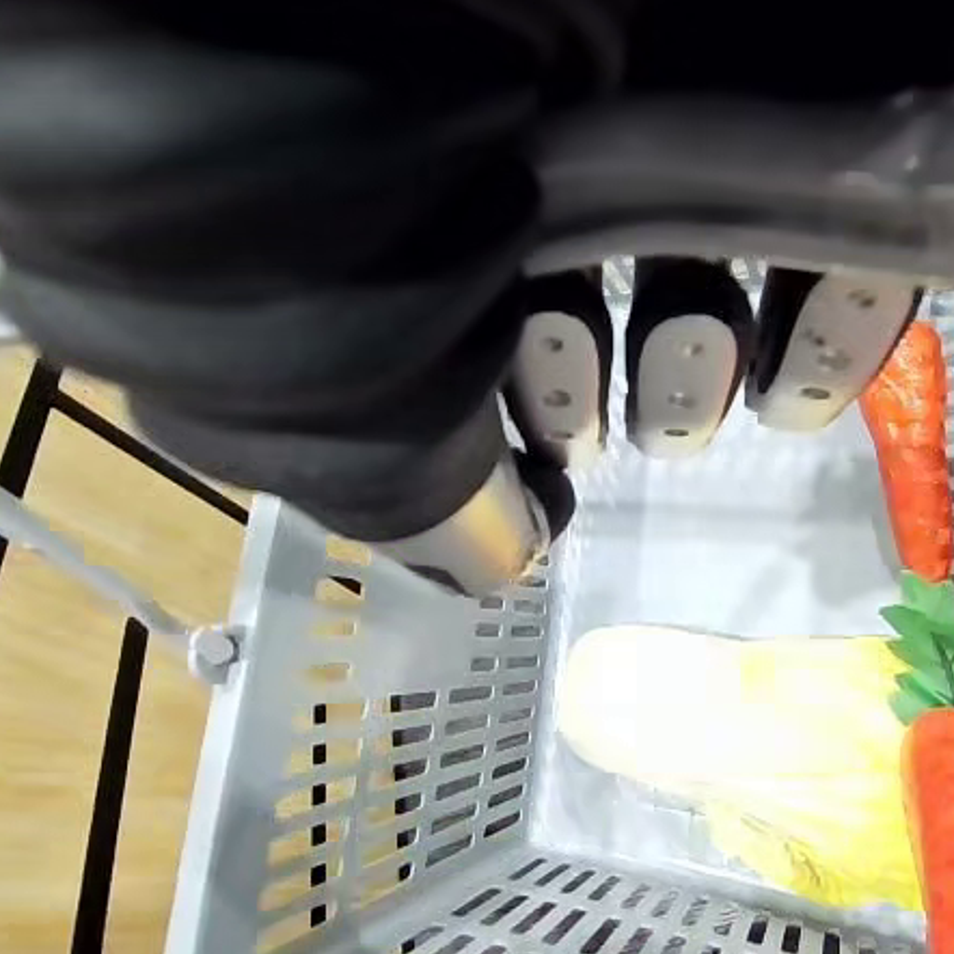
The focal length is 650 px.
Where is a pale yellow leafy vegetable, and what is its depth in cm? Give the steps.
Location: (700, 698)
Edge pixels: (736, 857), (747, 641)
Size in the image = sqrt((747 - 736)^2 + (857 - 641)^2) = 216 px
Real size: about 8.6 cm
Depth = focal length * real size / size in the image = 650 * 8.6 / 216 = 25.9 cm
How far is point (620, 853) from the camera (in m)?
0.30
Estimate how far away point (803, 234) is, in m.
0.06
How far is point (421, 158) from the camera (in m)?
0.05
